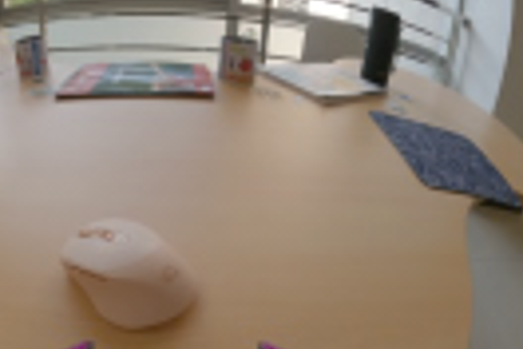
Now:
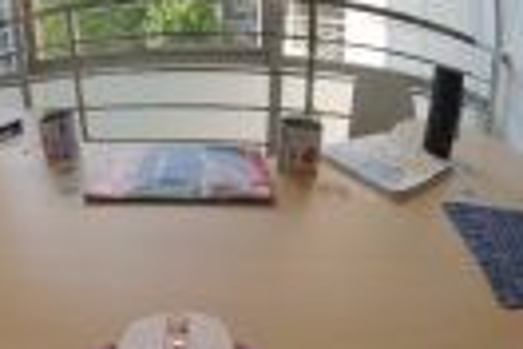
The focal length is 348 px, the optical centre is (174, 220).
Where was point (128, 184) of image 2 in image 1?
[92, 84]
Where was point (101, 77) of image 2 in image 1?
[64, 21]
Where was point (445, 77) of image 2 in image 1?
[382, 17]
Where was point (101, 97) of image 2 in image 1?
[64, 39]
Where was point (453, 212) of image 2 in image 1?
[379, 118]
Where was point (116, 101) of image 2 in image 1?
[78, 43]
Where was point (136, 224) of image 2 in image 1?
[98, 110]
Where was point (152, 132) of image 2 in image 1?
hidden
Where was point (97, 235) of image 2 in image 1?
[65, 118]
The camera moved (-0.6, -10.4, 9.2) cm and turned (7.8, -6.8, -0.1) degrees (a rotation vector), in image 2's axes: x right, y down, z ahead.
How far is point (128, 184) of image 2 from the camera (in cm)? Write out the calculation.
Same point in image 1: (92, 84)
Lens distortion: too large to triangulate
Depth ~ 53.2 cm
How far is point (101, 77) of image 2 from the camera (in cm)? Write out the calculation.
Same point in image 1: (64, 21)
Lens distortion: too large to triangulate
Depth ~ 187.4 cm
